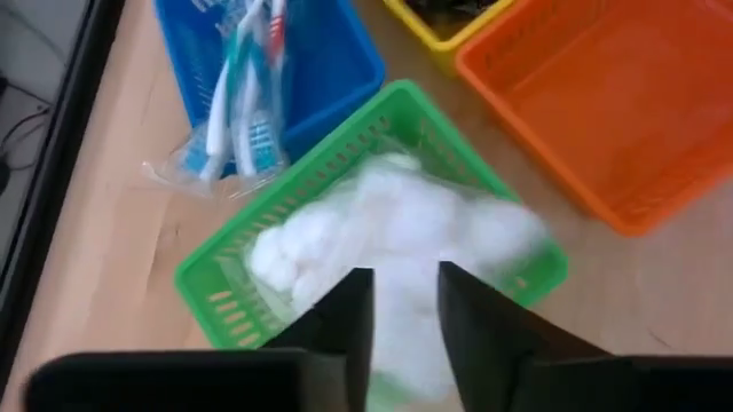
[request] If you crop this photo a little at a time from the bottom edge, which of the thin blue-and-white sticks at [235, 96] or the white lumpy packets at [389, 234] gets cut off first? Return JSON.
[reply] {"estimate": "the white lumpy packets"}
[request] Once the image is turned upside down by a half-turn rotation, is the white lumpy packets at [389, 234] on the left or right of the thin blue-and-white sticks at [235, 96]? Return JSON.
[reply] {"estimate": "left"}
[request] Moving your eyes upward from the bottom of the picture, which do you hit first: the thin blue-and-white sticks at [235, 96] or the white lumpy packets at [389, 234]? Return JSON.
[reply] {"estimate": "the white lumpy packets"}
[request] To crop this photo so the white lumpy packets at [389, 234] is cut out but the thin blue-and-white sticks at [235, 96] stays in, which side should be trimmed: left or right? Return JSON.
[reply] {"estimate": "right"}
